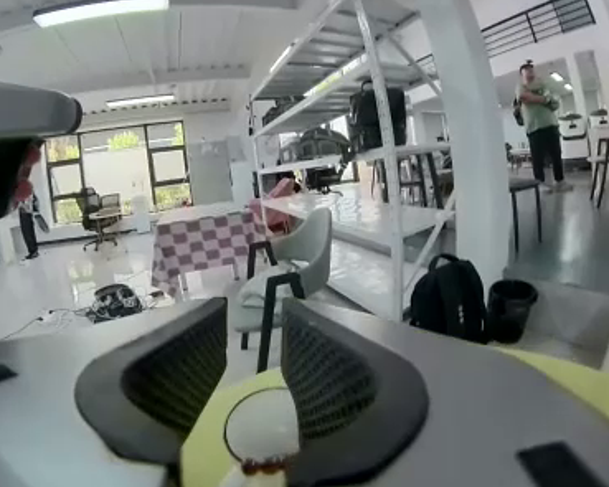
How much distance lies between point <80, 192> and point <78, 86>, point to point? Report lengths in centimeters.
232.1 centimeters

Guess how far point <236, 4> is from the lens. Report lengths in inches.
65.4 inches

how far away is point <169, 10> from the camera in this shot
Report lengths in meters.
1.626 meters

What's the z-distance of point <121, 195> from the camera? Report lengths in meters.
4.431 meters

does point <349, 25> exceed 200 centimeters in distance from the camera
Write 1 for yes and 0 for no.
0

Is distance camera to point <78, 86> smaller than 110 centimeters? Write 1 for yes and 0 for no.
0

